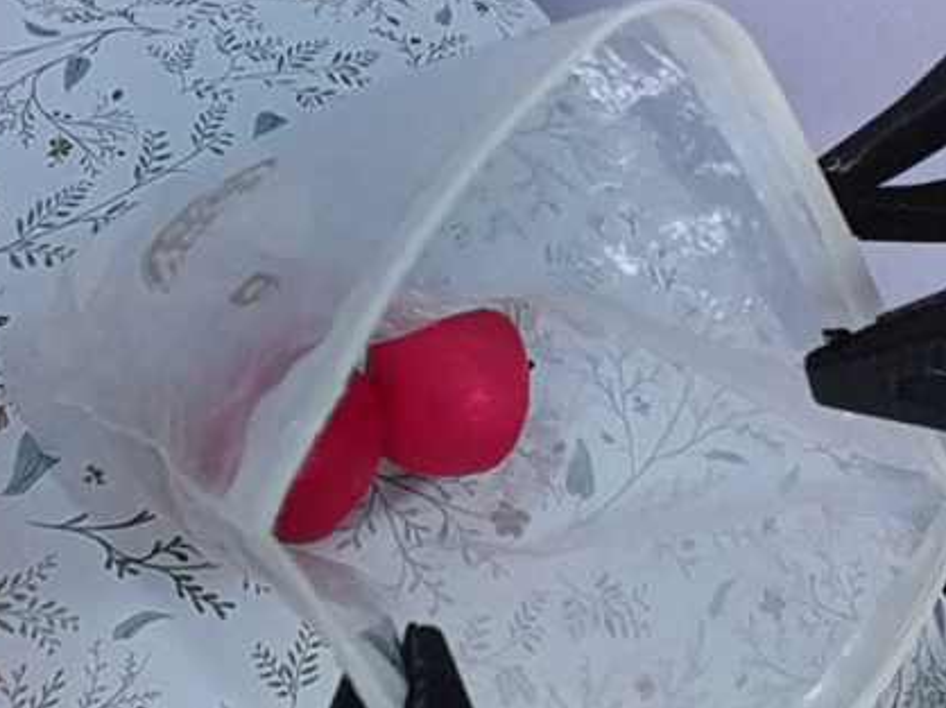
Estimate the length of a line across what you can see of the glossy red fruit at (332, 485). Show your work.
Actual span: about 6.1 cm
Edge pixels: (303, 541), (377, 399)
Span in the image = sqrt((377 - 303)^2 + (541 - 399)^2) = 160 px
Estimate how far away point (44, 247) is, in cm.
34.1
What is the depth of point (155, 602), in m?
0.269
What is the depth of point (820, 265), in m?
0.130
